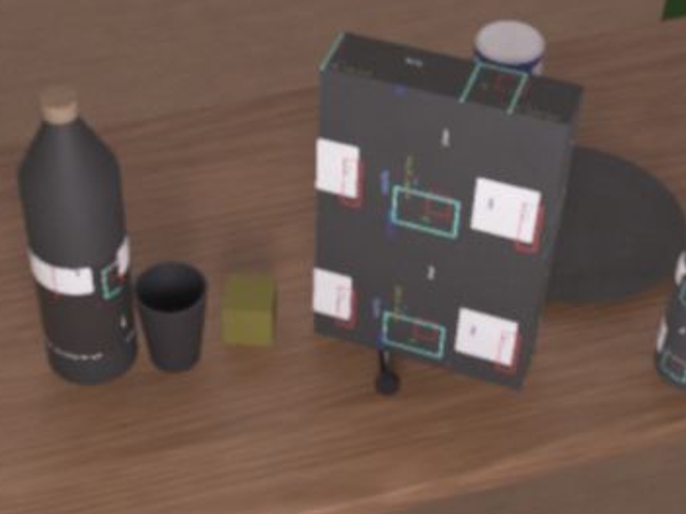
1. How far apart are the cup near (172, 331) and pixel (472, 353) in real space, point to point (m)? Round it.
Approx. 0.3m
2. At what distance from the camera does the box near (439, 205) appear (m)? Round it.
Approx. 1.3m
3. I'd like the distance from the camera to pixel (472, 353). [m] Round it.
Approx. 1.4m
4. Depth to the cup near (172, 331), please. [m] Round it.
Approx. 1.3m
